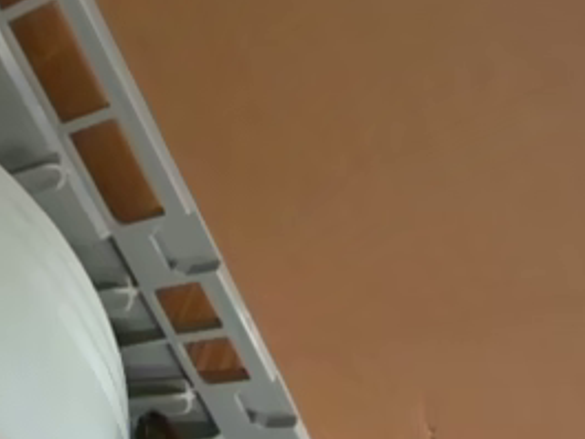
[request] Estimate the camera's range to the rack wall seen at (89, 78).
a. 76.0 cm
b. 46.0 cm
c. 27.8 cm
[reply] c
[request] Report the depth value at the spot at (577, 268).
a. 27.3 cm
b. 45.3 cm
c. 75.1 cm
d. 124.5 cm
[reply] b
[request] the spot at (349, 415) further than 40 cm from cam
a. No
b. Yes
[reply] b
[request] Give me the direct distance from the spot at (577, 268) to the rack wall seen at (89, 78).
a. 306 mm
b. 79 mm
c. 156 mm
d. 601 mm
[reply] a
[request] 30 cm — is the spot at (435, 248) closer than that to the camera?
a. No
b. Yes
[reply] a
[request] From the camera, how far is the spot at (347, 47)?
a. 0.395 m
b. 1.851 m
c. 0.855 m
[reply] a
